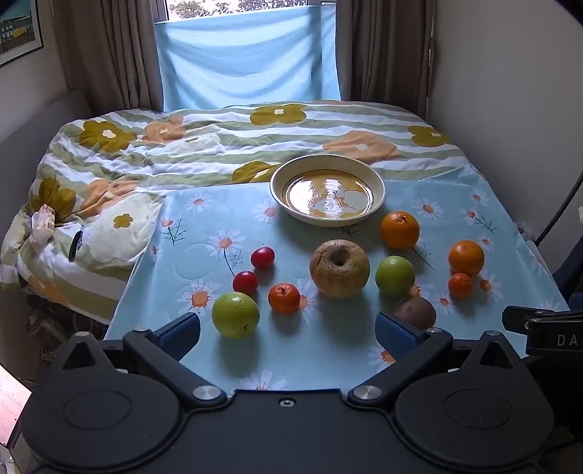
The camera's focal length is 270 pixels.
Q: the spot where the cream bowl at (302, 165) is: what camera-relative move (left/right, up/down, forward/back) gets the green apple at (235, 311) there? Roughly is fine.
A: Right 9 centimeters, up 24 centimeters and forward 23 centimeters.
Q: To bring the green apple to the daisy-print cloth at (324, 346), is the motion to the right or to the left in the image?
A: Right.
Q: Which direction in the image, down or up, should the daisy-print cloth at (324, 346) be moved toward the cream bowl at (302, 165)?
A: Up.
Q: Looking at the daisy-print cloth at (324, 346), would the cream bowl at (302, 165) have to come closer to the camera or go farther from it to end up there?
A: Closer.
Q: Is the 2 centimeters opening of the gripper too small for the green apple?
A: Yes.
